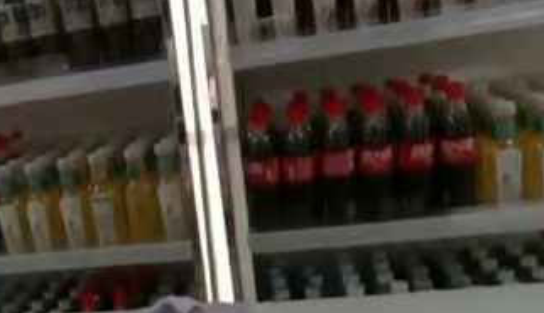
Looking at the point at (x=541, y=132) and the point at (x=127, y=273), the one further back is the point at (x=127, y=273).
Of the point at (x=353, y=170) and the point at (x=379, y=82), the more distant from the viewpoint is the point at (x=379, y=82).
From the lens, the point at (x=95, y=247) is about one hundred twelve centimetres away.
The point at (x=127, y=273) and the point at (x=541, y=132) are eighty-eight centimetres apart.
